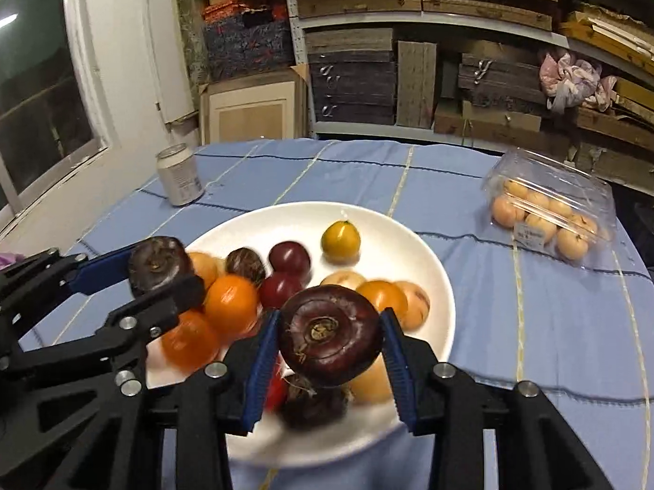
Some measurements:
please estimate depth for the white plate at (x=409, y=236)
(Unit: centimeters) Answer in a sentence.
From the lens, the white plate at (x=409, y=236) is about 25.8 cm away.
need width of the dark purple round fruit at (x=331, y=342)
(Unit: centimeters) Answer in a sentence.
To grasp the dark purple round fruit at (x=331, y=342), the gripper must open about 4.0 cm.
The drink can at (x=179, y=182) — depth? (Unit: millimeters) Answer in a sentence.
The camera sees the drink can at (x=179, y=182) at a depth of 398 mm.
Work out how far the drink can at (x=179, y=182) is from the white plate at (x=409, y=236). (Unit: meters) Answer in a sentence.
The real-world distance between the drink can at (x=179, y=182) and the white plate at (x=409, y=236) is approximately 0.346 m.
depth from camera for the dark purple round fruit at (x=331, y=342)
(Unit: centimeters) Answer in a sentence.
The depth of the dark purple round fruit at (x=331, y=342) is 10.2 cm.
